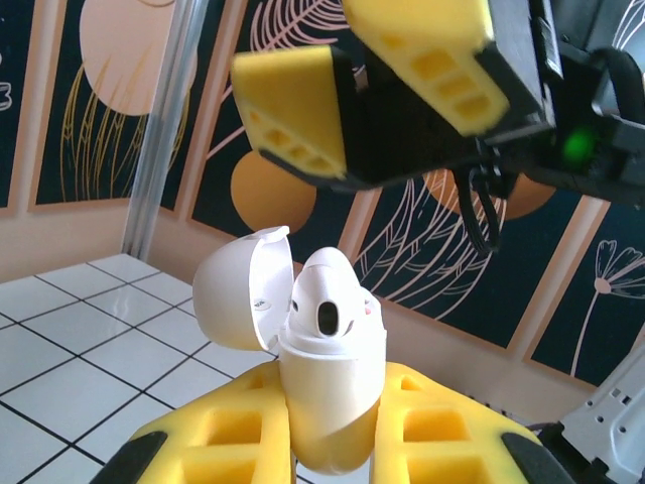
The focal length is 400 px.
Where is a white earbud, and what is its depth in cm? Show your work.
Location: (328, 297)
Edges: (299, 324), (352, 270)
Apparent size = sqrt((352 - 299)^2 + (324 - 270)^2) = 76 px
Actual size ≈ 1.4 cm
Depth = focal length * actual size / apparent size = 400 * 1.4 / 76 = 7.4 cm
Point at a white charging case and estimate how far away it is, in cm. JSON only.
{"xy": [328, 403], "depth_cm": 7.1}
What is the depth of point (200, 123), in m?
0.785
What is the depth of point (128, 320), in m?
0.602
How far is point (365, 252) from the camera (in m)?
0.747
